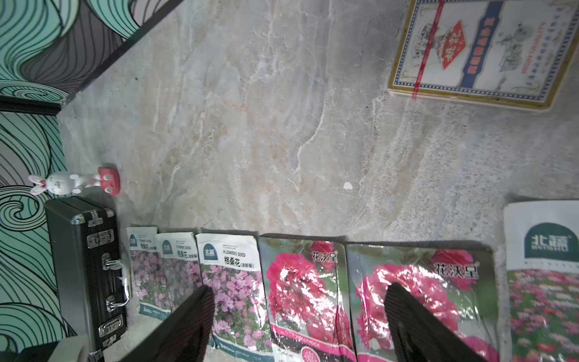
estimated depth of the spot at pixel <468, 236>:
15.2 centimeters
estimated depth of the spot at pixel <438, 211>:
15.8 centimeters
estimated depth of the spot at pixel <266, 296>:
25.3 centimeters
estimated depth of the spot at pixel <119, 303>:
44.0 centimeters
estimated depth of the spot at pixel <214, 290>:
29.5 centimeters
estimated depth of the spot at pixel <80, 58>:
39.4 centimeters
